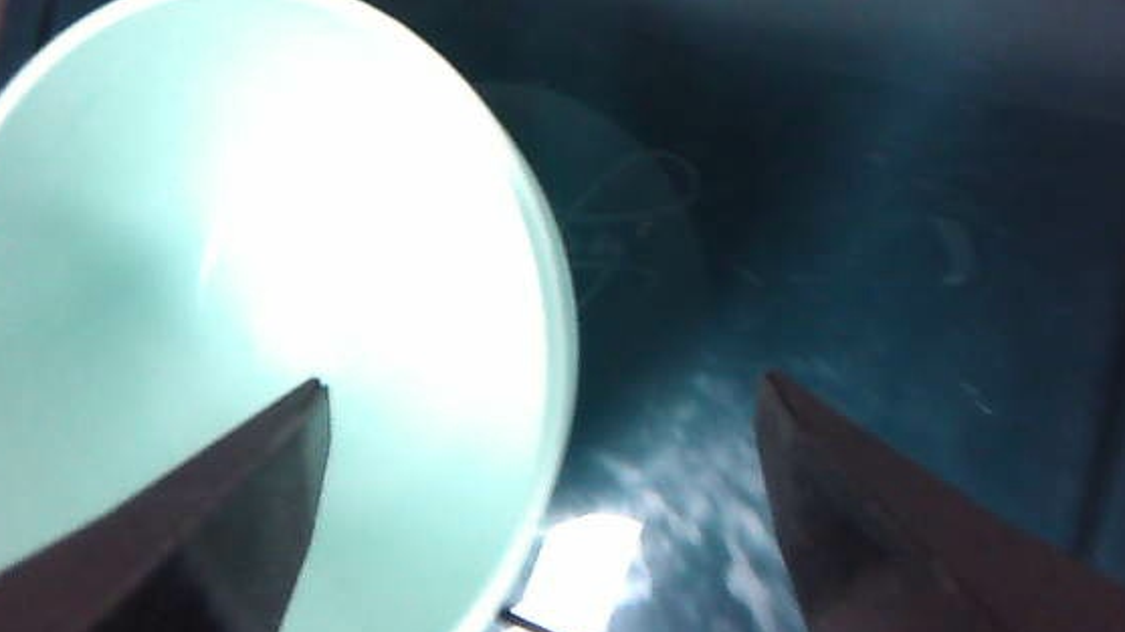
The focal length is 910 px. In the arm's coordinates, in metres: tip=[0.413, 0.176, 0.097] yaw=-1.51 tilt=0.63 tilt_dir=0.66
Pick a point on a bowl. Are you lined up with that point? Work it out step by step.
Bowl: at (237, 190)
Going straight down, the gripper lands at: (560, 402)
Error right in the picture ~ -0.086 m
Error up in the picture ~ 0.038 m
Picture right, in the arm's axes = (cos(yaw), sin(yaw)) = (cos(-1.51), sin(-1.51)) = (0.061, -0.998)
Picture up, in the arm's axes = (-sin(yaw), cos(yaw)) = (0.998, 0.061)
Move = error right * picture right + error up * picture up = -0.086 * (0.061, -0.998) + 0.038 * (0.998, 0.061) = (0.033, 0.088) m
Target = tip + move = (0.413, 0.176) + (0.033, 0.088) = (0.446, 0.264) m
Length of the move = sqrt(0.033**2 + 0.088**2) = 0.094 m
Lined up (within 0.02 m)? 0.094 >= 0.02, so no
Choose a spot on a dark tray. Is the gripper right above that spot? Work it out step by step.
Dark tray: at (839, 128)
Going straight down, the gripper lands at: (560, 402)
Error right in the picture ~ 0.035 m
Error up in the picture ~ 0.047 m
Picture right, in the arm's axes = (cos(yaw), sin(yaw)) = (cos(-1.51), sin(-1.51)) = (0.061, -0.998)
Picture up, in the arm's axes = (-sin(yaw), cos(yaw)) = (0.998, 0.061)
Move = error right * picture right + error up * picture up = 0.035 * (0.061, -0.998) + 0.047 * (0.998, 0.061) = (0.049, -0.032) m
Target = tip + move = (0.413, 0.176) + (0.049, -0.032) = (0.462, 0.144) m
Length of the move = sqrt(0.049**2 + (-0.032)**2) = 0.059 m
Lined up (within 0.02 m)? 0.059 >= 0.02, so no
